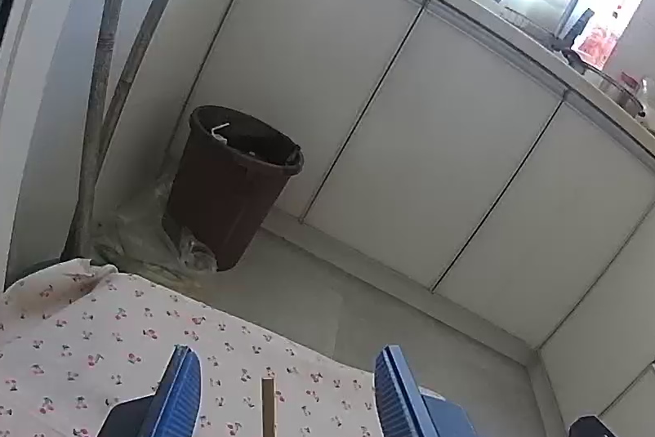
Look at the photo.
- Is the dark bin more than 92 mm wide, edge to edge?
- yes
